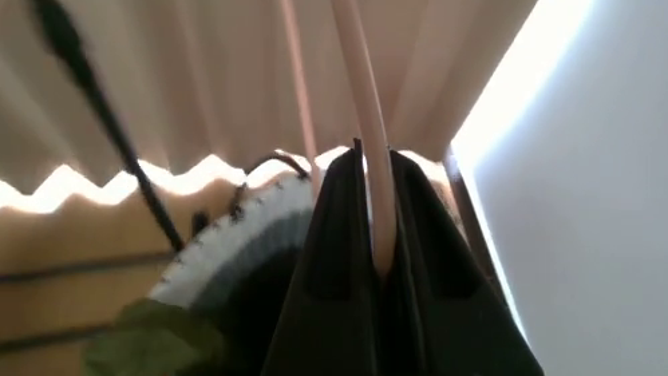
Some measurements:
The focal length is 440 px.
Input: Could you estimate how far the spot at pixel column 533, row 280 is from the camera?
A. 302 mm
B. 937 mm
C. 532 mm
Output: B. 937 mm
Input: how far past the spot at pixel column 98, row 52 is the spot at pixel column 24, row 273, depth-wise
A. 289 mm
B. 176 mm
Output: B. 176 mm
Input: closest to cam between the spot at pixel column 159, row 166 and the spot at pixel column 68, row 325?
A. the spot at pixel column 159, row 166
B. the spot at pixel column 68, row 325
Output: B. the spot at pixel column 68, row 325
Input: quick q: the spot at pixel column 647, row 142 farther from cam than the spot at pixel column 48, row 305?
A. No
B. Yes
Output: A. No
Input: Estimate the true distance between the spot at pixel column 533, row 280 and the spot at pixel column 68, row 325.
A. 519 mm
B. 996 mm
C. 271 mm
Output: B. 996 mm
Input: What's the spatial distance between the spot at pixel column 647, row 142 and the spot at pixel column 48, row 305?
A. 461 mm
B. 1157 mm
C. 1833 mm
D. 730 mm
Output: B. 1157 mm
